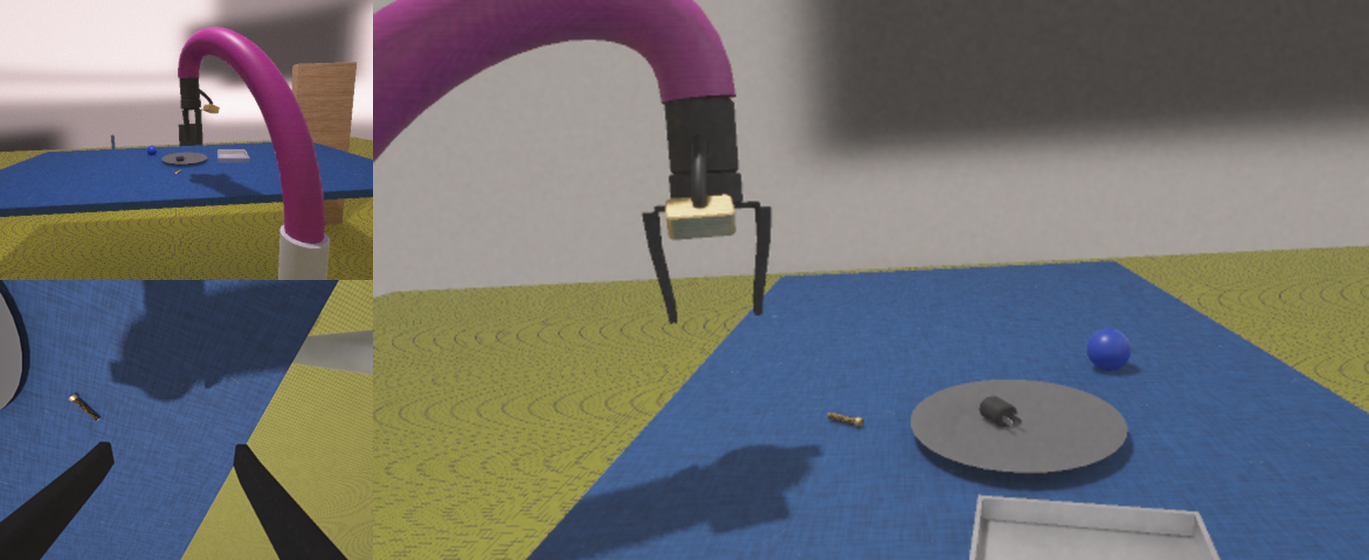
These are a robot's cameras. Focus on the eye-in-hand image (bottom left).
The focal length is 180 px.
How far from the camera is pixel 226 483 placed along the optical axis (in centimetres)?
124.9

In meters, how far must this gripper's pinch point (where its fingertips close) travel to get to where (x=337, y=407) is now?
1.30

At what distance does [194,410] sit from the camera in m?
0.27

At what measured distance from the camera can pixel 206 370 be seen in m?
0.25

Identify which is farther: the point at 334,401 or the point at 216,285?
the point at 334,401

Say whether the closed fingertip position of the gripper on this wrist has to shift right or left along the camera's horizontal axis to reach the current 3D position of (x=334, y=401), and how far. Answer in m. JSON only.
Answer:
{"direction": "right", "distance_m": 0.861}

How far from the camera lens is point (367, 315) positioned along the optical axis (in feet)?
2.88

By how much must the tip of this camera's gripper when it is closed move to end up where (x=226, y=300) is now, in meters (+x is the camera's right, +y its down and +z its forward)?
(0.056, -0.166, 0.101)

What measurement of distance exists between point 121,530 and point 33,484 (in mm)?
181

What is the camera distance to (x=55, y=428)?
0.28 metres

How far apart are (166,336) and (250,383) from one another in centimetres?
13.0

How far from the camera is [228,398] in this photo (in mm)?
262

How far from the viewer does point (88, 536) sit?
36.5 centimetres

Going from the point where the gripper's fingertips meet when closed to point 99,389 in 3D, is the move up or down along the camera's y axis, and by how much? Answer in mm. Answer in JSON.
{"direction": "up", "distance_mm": 65}

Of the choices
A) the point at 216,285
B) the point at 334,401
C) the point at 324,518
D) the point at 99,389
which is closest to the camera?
the point at 216,285

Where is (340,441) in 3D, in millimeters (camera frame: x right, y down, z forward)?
(977, 136, 1139)

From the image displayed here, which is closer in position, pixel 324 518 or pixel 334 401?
pixel 334 401

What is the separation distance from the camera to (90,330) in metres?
0.23

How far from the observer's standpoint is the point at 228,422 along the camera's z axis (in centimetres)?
27.6

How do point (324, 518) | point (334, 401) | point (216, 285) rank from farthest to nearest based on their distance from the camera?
point (324, 518) > point (334, 401) > point (216, 285)

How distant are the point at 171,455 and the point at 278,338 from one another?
229 mm

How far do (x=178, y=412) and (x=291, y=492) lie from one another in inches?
54.47

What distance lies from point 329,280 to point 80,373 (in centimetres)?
32.9

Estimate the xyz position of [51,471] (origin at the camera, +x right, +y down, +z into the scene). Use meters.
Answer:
(-0.229, 0.088, 0.305)

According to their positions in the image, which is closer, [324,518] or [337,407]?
[337,407]

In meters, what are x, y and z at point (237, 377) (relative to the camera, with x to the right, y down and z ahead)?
(0.072, -0.059, 0.251)

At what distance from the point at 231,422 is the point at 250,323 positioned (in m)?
0.14
